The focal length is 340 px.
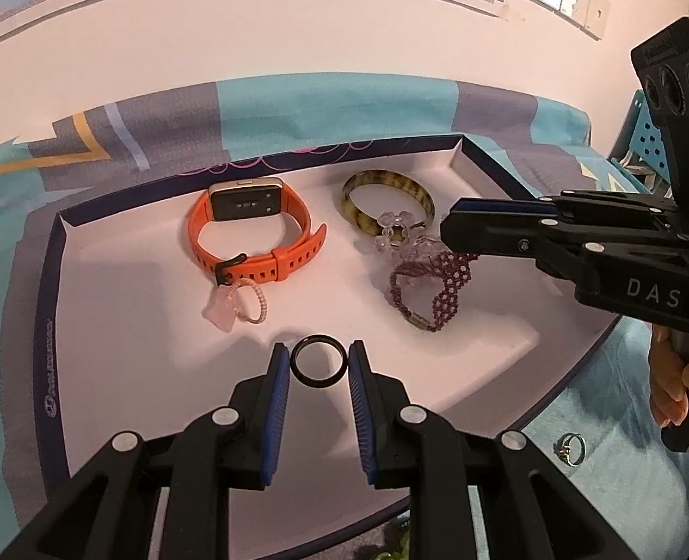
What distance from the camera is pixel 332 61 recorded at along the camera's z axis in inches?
10.08

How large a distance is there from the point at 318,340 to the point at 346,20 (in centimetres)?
26.8

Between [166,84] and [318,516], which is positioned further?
[166,84]

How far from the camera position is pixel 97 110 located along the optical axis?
0.601 ft

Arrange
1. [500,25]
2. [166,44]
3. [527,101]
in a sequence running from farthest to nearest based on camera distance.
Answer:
1. [527,101]
2. [500,25]
3. [166,44]

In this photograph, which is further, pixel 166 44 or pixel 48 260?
pixel 166 44

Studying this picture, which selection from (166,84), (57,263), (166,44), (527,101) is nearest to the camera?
(57,263)

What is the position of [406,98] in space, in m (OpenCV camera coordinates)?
(0.065, -0.178, 0.294)

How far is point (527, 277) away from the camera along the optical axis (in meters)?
0.199

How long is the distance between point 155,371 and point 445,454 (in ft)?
0.394

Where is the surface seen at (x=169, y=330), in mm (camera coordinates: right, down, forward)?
(-80, 24, 139)

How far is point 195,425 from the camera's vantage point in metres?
0.071

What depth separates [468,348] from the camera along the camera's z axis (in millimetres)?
160

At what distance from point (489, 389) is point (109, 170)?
0.310m

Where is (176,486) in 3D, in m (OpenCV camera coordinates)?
(-0.033, 0.043, 0.052)

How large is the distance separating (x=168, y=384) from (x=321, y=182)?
0.153 meters

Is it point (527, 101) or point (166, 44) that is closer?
point (166, 44)

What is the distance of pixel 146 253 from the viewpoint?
0.161 metres

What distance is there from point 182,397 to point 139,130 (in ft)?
0.689

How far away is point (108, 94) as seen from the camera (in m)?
0.186

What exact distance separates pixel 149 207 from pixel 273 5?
0.617ft

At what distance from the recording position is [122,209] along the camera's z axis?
15.7 centimetres

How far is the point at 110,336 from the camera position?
0.129 metres
